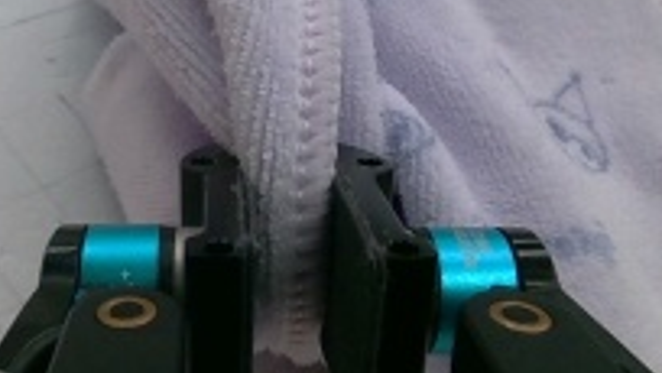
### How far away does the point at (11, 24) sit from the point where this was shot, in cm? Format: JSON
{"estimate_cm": 18.5}

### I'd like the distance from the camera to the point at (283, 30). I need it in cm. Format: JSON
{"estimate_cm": 9.8}

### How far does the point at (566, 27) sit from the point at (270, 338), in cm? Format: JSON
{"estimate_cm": 10.9}

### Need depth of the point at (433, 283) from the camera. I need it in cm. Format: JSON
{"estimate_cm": 7.9}

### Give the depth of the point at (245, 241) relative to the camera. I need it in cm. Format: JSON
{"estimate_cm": 7.9}

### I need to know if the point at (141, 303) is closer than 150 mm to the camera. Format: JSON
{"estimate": true}

